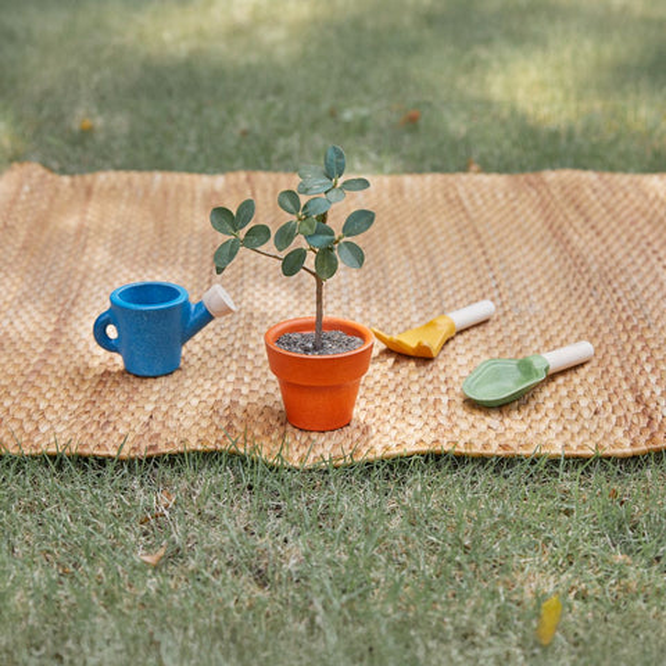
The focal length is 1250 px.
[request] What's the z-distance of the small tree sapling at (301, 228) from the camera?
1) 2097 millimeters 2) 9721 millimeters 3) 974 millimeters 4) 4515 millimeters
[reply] 3
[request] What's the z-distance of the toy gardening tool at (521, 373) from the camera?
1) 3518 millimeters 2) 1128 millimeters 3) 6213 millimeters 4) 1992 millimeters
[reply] 2
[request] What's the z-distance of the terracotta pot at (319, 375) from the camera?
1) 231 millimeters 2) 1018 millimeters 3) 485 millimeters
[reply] 2
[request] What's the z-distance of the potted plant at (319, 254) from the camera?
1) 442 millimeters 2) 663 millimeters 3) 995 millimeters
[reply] 3
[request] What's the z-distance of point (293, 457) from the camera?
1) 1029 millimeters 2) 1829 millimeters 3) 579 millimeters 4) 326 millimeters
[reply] 1
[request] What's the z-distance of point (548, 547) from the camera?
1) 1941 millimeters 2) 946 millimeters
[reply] 2
